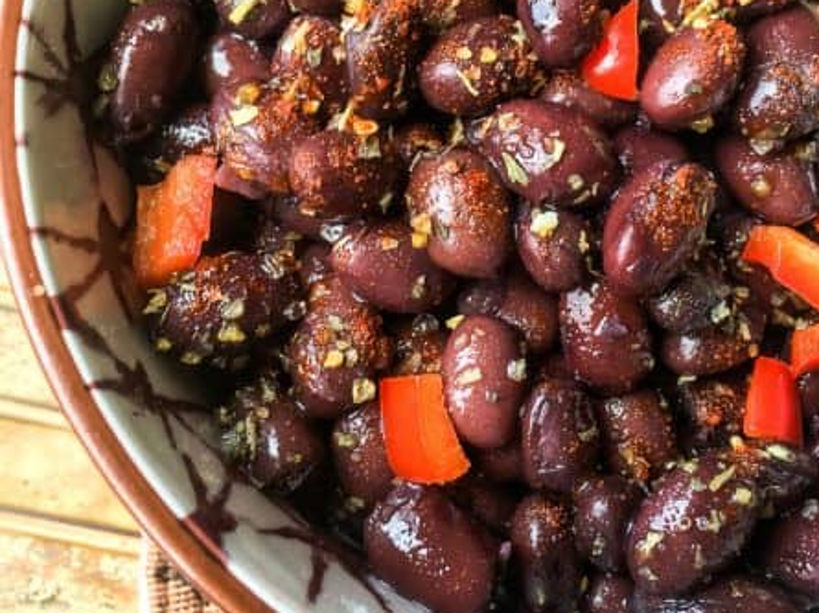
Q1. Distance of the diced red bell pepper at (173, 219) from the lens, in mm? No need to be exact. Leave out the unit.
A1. 149

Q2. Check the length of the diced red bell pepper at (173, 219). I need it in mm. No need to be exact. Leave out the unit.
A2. 12

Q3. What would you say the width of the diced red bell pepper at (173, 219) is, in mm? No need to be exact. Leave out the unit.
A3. 6

